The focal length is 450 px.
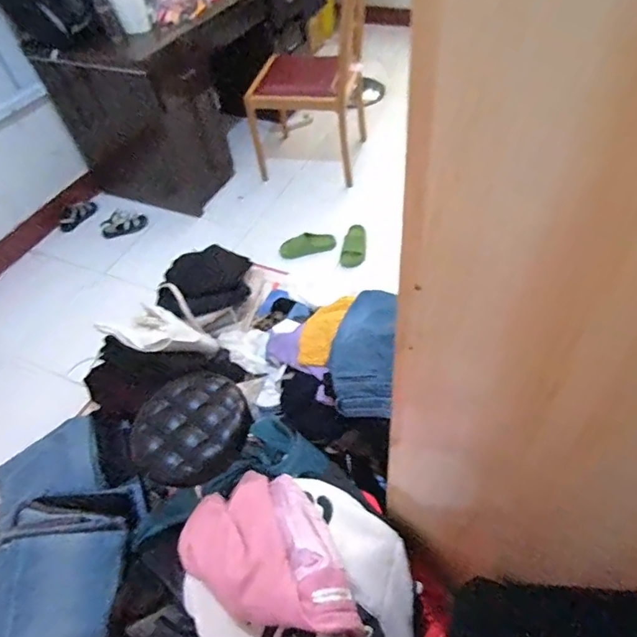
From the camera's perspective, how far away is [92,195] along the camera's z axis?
2.188m

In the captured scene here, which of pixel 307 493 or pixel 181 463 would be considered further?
pixel 181 463

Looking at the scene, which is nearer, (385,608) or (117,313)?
(385,608)

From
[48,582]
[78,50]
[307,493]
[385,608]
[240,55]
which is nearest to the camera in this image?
[385,608]

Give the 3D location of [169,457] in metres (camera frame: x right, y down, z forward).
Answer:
(-0.378, 0.353, 1.159)

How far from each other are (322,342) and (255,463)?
0.411 metres

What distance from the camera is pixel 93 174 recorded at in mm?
2152

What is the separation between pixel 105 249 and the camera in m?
2.129

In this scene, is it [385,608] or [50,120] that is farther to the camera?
[50,120]

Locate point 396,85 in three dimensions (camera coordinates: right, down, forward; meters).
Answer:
(0.340, -1.012, 1.955)

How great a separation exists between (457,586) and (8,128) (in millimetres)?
2236

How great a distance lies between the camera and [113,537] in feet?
3.894

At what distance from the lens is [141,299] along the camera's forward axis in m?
2.139

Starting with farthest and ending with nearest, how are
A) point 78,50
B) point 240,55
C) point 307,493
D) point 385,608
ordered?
1. point 240,55
2. point 78,50
3. point 307,493
4. point 385,608

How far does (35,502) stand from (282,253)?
1211 mm

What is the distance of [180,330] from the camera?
147.9 cm

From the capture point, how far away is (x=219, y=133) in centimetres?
227.1

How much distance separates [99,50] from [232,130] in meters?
0.655

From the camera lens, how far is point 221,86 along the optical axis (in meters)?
2.163

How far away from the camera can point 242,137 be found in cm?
228.6

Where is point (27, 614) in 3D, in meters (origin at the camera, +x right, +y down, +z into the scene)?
(-0.680, 0.690, 1.075)

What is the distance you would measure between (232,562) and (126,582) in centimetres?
49.8

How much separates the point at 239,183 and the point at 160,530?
161.7 cm
